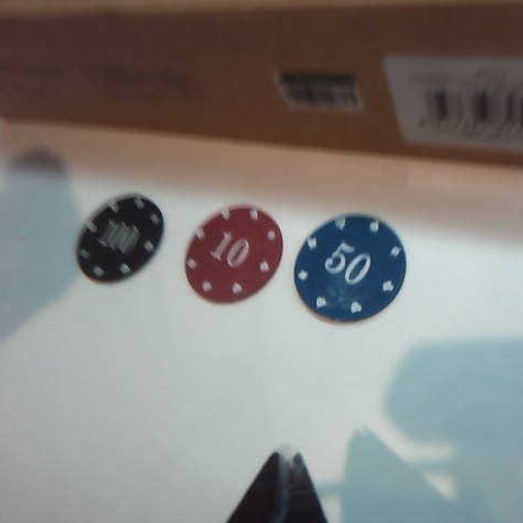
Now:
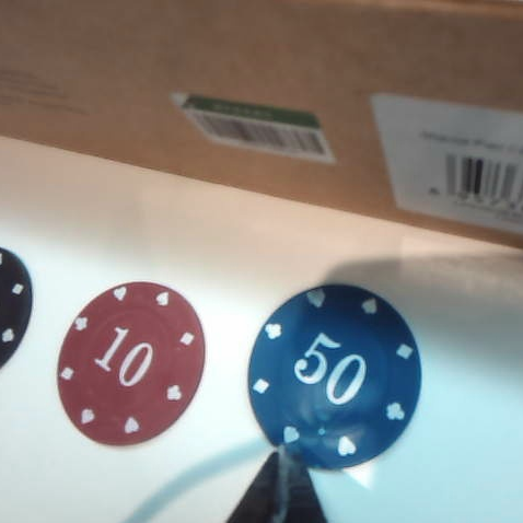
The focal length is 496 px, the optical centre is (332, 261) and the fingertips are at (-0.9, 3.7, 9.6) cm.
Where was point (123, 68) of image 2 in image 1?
[249, 60]
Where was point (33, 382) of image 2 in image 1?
[168, 270]
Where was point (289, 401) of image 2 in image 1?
[320, 283]
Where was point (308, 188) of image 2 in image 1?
[345, 139]
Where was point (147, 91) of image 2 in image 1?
[258, 74]
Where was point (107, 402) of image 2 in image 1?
[219, 276]
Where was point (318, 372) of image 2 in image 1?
[340, 265]
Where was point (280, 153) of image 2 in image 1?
[332, 110]
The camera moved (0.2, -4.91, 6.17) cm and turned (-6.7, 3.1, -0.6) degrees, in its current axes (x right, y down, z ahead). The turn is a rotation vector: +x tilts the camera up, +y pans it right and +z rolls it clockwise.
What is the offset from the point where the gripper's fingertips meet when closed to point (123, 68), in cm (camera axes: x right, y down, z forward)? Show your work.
In image 1: (249, 60)
Lens distortion: small
With the camera's turn undone = (249, 60) rotated by (6.7, -3.1, 0.6) degrees = (218, -15)
Parallax in x = 218 - 123 = 95 px
Pixels from centre = 218 - 332 = -114 px
Depth = (focal length * move right - pixels from centre * move ahead) / parallax = (496 * 0.2 - (-114) * 6.17) / 95 = (99.2 - (-703.38)) / 95 = 802.58 / 95 = 8.4 cm
Right of the camera = (x - centre x) * depth / focal length = (123 - 332) * 8.4 / 496 = -3.5 cm
Down from the camera = (y - centre y) * depth / focal length = (68 - 261) * 8.4 / 496 = -3.3 cm
From the fingertips = (right, down, depth) - fingertips = (-3.5, -3.3, 8.4) - (-0.9, 3.7, 9.6) = (-2.6, -7.0, -1.2) cm
Between the fingers? no
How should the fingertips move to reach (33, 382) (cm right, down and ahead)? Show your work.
In image 1: (168, 270)
Lens distortion: small
With the camera's turn undone = (168, 270) rotated by (6.7, -3.1, 0.6) degrees = (137, 210)
Parallax in y = 210 - 382 = -172 px
Pixels from centre = 210 - 261 = -51 px
Depth = (focal length * move down - pixels from centre * move ahead) / parallax = (496 * (-4.91) - (-51) * 6.17) / (-172) = (-2435.36 - (-314.67)) / (-172) = -2120.69 / (-172) = 12.3 cm
Right of the camera = (x - centre x) * depth / focal length = (33 - 332) * 12.3 / 496 = -7.4 cm
Down from the camera = (y - centre y) * depth / focal length = (382 - 261) * 12.3 / 496 = 3.0 cm
From the fingertips = (right, down, depth) - fingertips = (-7.4, 3.0, 12.3) - (-0.9, 3.7, 9.6) = (-6.5, -0.7, 2.7) cm
Between the fingers? no
